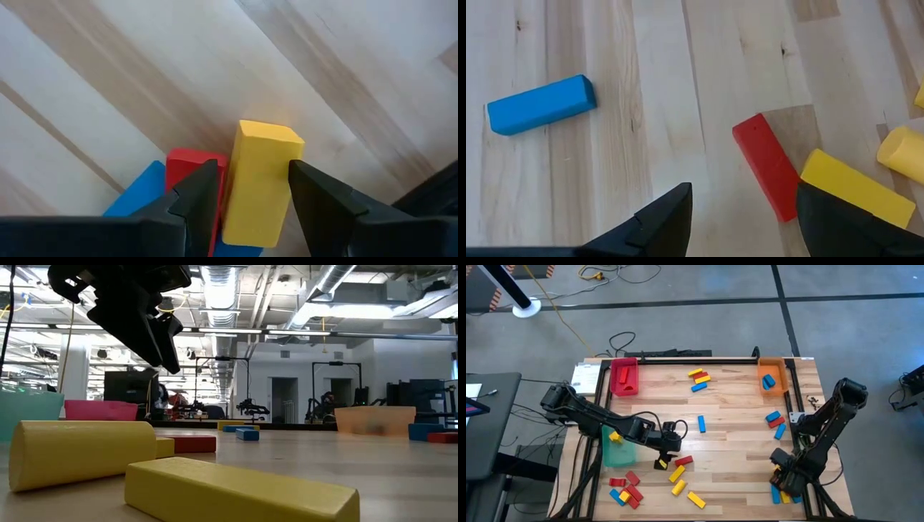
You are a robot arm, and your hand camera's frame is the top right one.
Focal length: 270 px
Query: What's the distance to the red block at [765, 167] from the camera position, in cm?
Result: I'd say 18.4 centimetres.
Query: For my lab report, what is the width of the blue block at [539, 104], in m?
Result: 0.028 metres, roughly.
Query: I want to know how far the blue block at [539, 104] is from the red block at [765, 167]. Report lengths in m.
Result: It comes to 0.176 metres.
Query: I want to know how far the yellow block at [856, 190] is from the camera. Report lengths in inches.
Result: 7.0 inches.
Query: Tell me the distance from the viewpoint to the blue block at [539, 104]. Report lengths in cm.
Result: About 19.9 centimetres from the camera.
